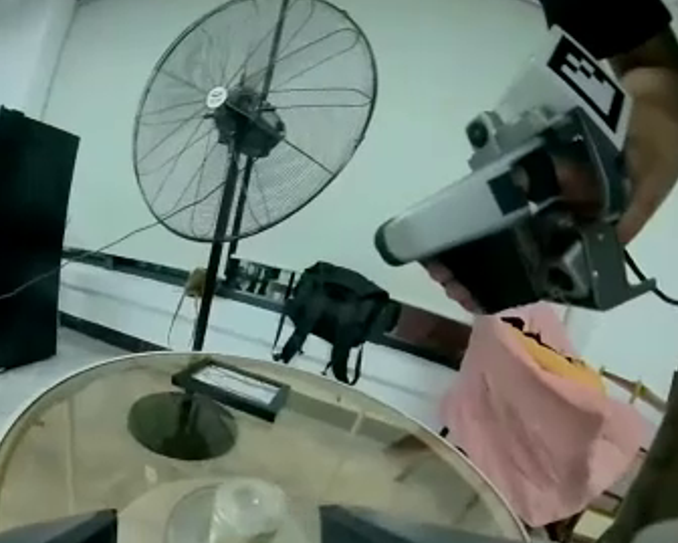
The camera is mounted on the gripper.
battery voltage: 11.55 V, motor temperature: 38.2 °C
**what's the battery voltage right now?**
the battery voltage is 11.55 V.

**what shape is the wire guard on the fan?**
round

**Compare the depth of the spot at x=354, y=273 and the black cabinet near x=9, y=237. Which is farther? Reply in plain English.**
The spot at x=354, y=273 is more distant.

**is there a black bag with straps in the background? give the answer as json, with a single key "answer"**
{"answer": "yes"}

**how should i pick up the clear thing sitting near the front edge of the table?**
grip it gently from the sides

